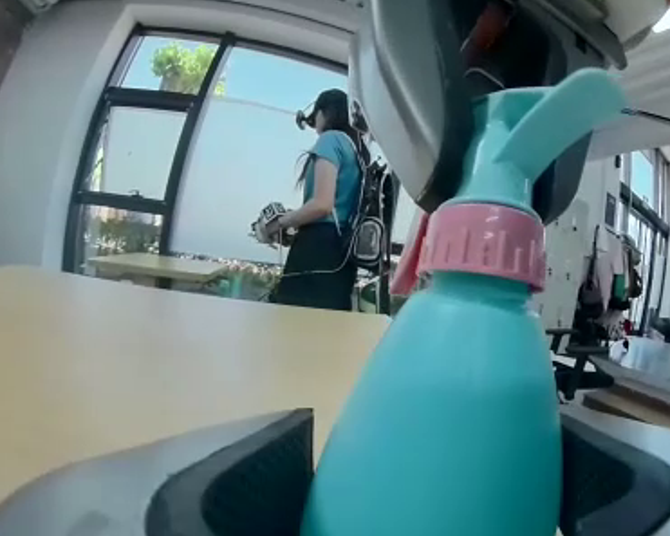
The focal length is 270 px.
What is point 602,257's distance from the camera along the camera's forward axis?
7.083 feet

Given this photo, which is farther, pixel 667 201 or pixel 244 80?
pixel 667 201

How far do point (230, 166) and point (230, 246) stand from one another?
634 mm

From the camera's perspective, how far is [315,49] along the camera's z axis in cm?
210.1

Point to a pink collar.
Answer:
[474,248]

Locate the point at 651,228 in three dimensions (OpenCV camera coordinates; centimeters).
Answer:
(649.2, -97.5, 323.3)

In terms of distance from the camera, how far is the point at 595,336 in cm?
222.3

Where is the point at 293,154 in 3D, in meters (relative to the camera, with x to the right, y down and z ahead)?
(-0.377, -0.946, 2.289)

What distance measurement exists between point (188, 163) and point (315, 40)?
1409 millimetres

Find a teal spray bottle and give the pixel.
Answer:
(437, 432)

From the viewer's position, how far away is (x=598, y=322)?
7.316 ft

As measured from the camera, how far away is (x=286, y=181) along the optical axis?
229.5 centimetres

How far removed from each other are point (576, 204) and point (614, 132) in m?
1.161

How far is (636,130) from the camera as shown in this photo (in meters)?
1.509

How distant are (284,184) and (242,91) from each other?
91.4 cm

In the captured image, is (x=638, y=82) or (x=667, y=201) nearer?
(x=638, y=82)

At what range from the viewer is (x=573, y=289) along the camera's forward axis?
1.915m

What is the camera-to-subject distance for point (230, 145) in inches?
86.94
